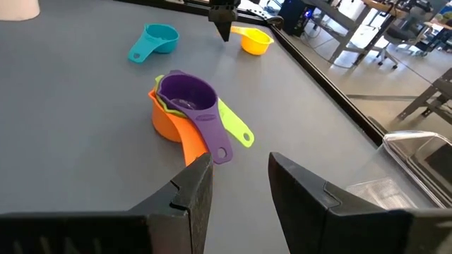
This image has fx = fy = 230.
**Question:** Is the purple plastic cup at (188, 96) positioned to the left or right of the gripper in this frame?
**Answer:** left

**Question:** You're looking through the wrist camera. How would you move to aim straight at the blue measuring cup at (151, 43)? (in cm)
**Answer:** left by 13.8 cm; up by 5.2 cm

**Question:** Report the depth value at the purple plastic cup at (188, 96). (in cm)
**Answer:** 32.6 cm

**Question:** What's the range from the camera to the blue measuring cup at (151, 43)? (in cm)
**Answer:** 40.0 cm

